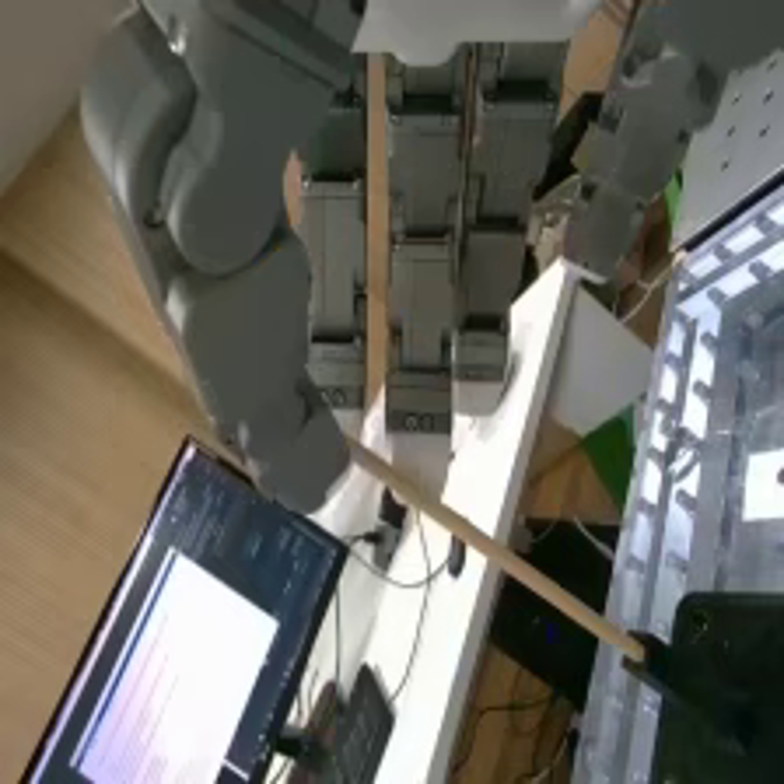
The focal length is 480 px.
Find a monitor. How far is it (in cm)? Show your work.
Position in the image: (190, 666)
Endpoints: (107, 609), (290, 697)
Span in pixels = sqrt((290 - 107)**2 + (697 - 609)**2) = 203 px
Physical span ~ 32.1 cm
Distance from the camera = focal length * physical span / span in pixels = 480 * 32.1 / 203 = 75.9 cm
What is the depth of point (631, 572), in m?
0.25
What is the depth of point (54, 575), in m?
2.22
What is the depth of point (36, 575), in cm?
219.9
